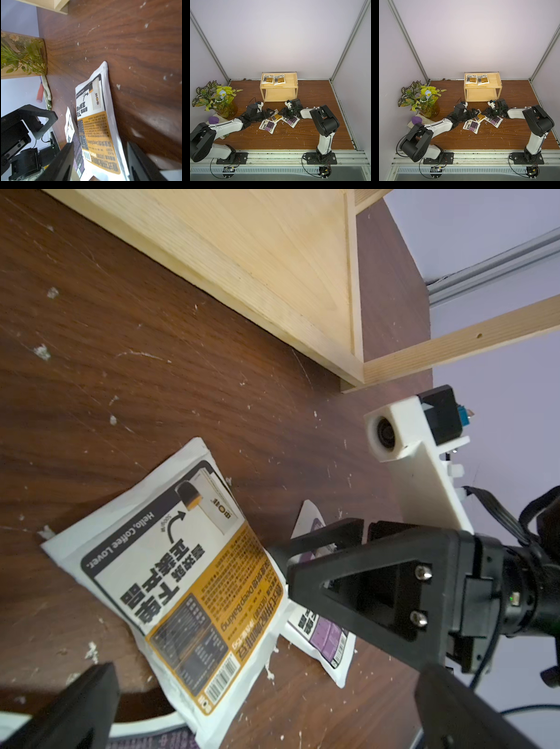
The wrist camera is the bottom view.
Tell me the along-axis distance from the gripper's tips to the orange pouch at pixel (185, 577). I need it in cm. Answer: 6.0 cm
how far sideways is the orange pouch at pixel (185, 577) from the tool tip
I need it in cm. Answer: Left by 3.8 cm
